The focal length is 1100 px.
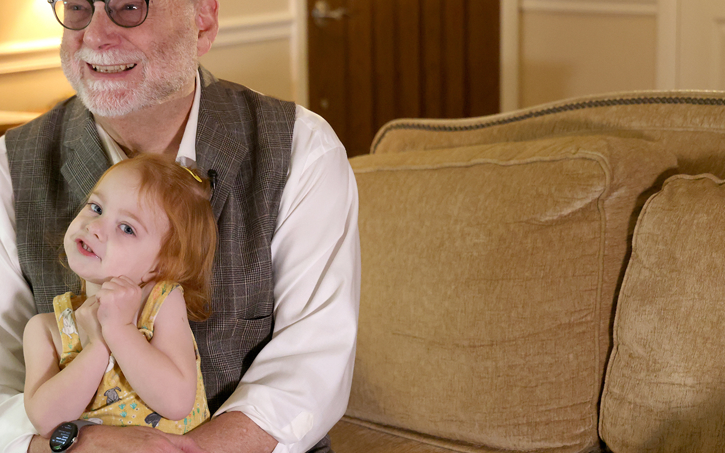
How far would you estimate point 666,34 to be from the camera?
152 inches

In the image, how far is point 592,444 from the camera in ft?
5.43

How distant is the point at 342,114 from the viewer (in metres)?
3.92

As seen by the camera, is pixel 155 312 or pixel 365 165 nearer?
pixel 155 312

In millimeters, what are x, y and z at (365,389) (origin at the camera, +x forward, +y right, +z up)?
(1786, 5, -267)

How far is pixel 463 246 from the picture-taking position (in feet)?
5.56

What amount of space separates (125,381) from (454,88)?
3122 mm

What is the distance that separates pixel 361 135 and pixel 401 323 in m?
2.32

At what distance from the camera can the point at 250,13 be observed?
141 inches

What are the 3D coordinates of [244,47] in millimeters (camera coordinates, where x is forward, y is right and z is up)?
(3585, -384, 582)

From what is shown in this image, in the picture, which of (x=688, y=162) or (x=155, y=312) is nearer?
(x=155, y=312)

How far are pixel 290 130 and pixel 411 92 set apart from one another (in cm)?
266

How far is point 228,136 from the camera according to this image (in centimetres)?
148

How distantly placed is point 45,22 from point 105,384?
6.75 ft

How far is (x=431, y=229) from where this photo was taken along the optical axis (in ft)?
5.68

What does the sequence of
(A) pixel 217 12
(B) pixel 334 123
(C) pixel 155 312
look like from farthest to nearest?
(B) pixel 334 123
(A) pixel 217 12
(C) pixel 155 312

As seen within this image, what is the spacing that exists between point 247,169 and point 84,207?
25 cm

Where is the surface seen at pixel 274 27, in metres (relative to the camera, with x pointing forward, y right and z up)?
(3.68, -0.29, 0.66)

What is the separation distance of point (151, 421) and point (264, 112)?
0.47 meters

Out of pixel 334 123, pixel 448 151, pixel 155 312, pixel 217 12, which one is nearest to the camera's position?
pixel 155 312

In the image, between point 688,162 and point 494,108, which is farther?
point 494,108

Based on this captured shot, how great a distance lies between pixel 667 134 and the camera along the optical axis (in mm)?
1783

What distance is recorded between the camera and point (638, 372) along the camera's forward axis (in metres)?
1.56
